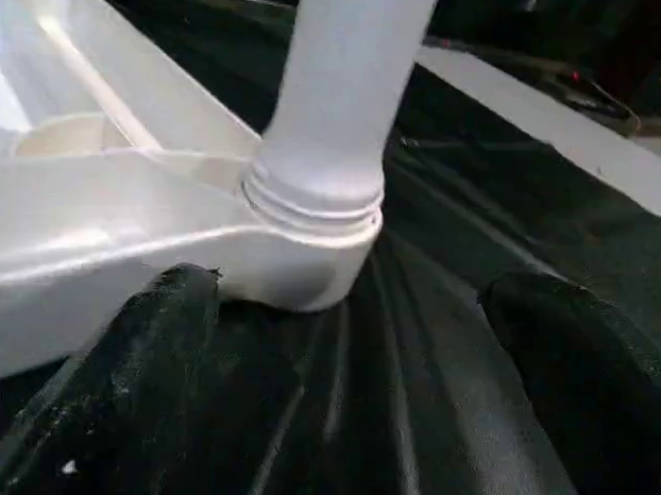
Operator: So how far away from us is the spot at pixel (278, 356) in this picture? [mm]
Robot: 160
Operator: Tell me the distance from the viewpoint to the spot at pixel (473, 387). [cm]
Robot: 17.1
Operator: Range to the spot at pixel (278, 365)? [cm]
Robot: 15.7
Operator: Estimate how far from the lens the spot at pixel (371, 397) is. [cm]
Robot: 15.6
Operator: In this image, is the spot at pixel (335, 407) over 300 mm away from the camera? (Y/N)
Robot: N.
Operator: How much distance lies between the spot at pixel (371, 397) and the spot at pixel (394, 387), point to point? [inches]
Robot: 0.5
